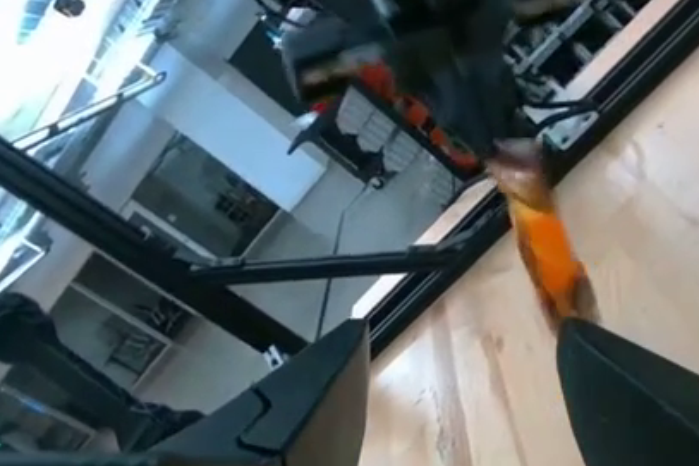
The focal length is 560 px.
What is the remaining forward travel for the fingers to reach the packet at (536, 191)? Round it.
around 19 centimeters
Would the gripper have to move left or right to meet the packet at (536, 191)?
right
